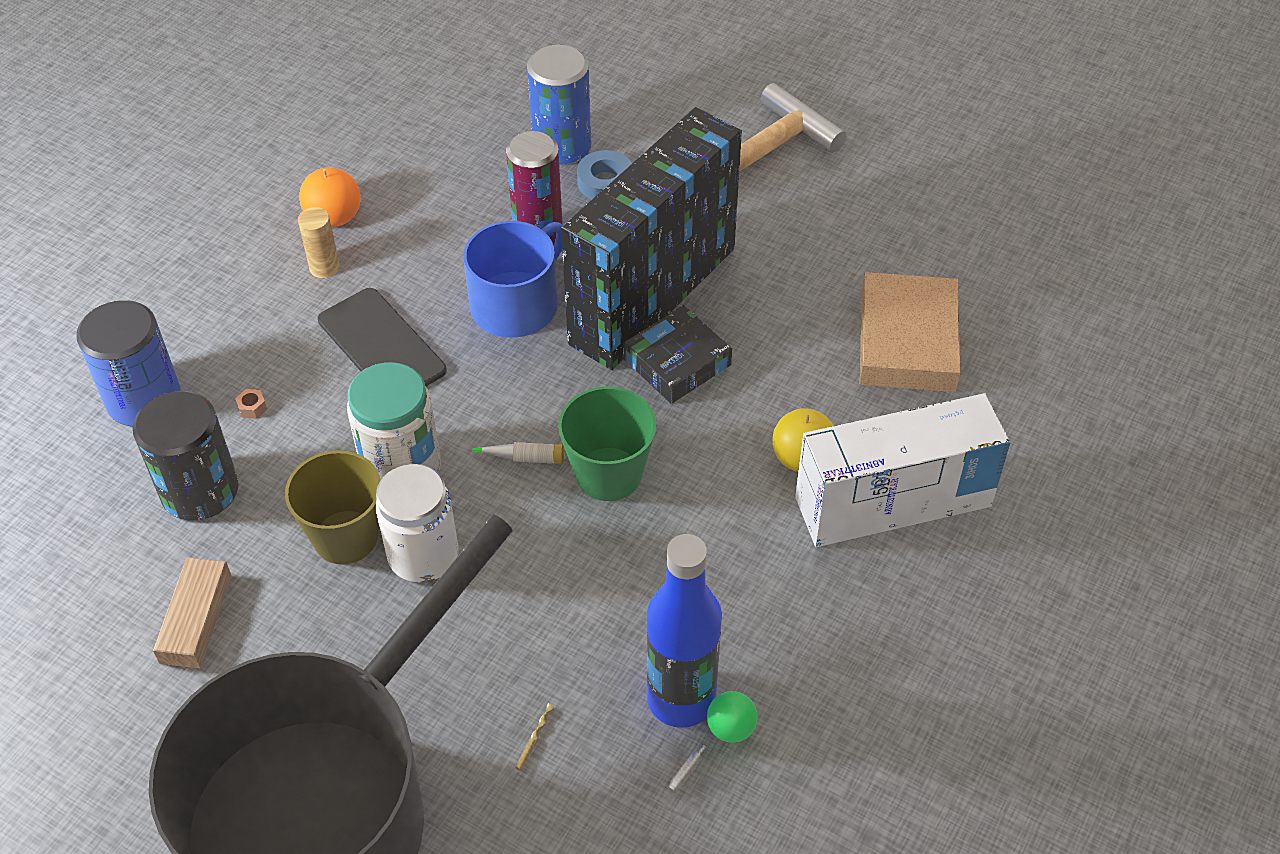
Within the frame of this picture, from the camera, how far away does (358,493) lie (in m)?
1.499

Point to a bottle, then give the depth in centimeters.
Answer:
(683,638), 127.1 centimeters

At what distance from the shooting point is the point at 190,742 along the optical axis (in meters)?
1.299

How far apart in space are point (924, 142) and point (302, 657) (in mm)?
943

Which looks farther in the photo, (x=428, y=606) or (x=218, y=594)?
(x=218, y=594)

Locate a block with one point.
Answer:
[192,613]

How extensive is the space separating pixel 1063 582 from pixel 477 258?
0.664 m

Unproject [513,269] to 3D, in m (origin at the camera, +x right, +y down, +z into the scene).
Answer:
(-0.133, -0.166, 1.702)

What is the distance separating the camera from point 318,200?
1.706 m

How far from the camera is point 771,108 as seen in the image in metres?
1.851

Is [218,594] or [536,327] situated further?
[536,327]

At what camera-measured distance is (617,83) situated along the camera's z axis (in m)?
1.892

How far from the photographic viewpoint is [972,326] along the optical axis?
1.661 meters

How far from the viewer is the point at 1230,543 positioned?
1498 mm

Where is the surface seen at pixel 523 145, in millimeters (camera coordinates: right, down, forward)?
(-118, -285, 1633)

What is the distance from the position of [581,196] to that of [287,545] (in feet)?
1.733

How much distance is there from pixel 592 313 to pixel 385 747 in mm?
467

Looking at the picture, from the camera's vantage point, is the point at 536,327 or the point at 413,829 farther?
the point at 536,327

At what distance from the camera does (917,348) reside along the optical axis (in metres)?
1.603
